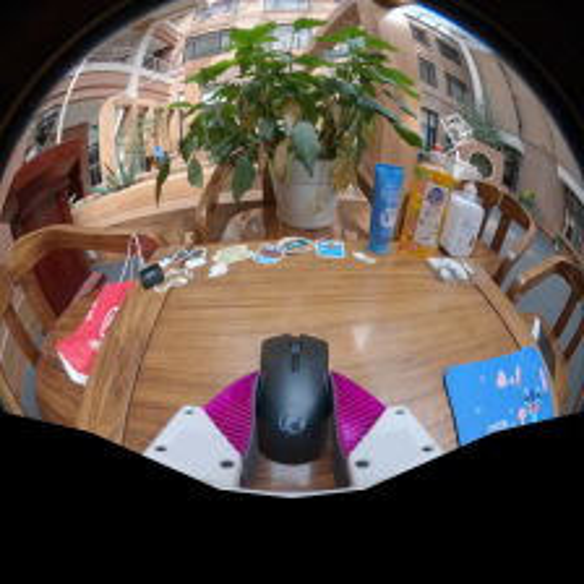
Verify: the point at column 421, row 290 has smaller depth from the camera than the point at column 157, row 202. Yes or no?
yes

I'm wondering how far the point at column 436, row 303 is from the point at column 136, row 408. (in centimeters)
39.9

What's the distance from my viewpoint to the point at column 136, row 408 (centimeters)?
16.0

